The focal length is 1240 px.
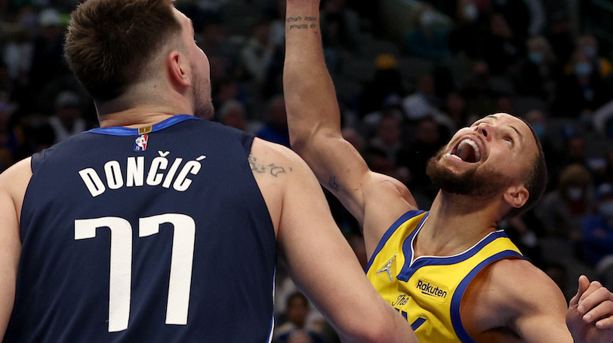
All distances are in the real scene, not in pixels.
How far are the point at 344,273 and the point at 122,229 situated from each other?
52 cm

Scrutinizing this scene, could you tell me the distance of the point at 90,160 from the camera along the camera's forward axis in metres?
2.98

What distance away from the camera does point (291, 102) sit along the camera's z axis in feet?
15.7

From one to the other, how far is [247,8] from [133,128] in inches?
677

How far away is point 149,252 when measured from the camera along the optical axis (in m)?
2.83

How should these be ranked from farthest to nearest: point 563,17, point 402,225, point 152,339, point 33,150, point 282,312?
point 563,17 > point 33,150 > point 282,312 > point 402,225 > point 152,339

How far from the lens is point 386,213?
4.66m

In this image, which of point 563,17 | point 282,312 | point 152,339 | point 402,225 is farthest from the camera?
point 563,17

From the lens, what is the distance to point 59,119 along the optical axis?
49.7 feet

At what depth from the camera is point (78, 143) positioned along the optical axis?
9.96 ft

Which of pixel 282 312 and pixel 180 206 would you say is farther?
pixel 282 312

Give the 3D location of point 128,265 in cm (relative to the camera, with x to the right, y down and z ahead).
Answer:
(-41, 22, 281)

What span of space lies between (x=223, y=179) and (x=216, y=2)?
17037 mm

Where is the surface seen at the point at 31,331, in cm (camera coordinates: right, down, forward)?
(-64, 37, 285)

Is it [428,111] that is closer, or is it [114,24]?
[114,24]

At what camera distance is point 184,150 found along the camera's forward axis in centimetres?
299

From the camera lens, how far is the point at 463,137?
4417 mm

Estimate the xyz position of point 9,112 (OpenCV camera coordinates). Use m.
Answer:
(-3.62, -0.72, 14.97)

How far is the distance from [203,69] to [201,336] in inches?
30.4

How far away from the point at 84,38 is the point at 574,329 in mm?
1564

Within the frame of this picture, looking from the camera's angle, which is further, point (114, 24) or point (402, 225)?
point (402, 225)

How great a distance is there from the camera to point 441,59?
2007 centimetres

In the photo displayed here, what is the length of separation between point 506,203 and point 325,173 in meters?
0.77
